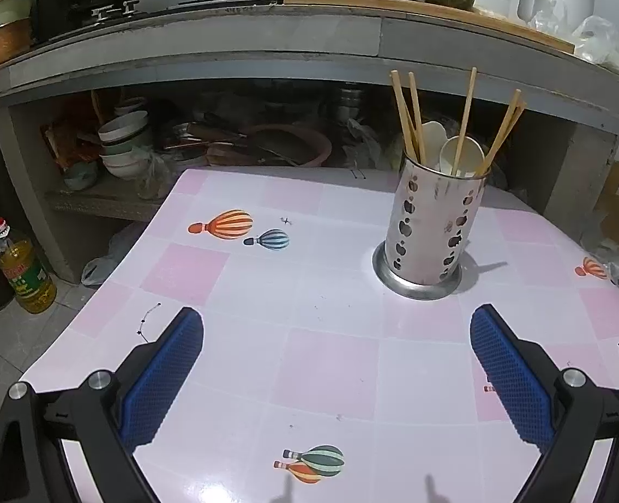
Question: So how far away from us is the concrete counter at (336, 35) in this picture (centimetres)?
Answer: Around 37.4 centimetres.

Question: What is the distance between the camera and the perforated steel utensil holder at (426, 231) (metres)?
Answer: Roughly 0.340 metres.

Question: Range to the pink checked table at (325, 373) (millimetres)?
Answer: Close to 318 millimetres.

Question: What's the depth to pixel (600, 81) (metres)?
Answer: The camera is 0.319 metres from pixel (600, 81).

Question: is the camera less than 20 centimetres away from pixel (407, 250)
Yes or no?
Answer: No.

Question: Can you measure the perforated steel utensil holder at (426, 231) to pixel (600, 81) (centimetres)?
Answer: Just about 40.3 centimetres.

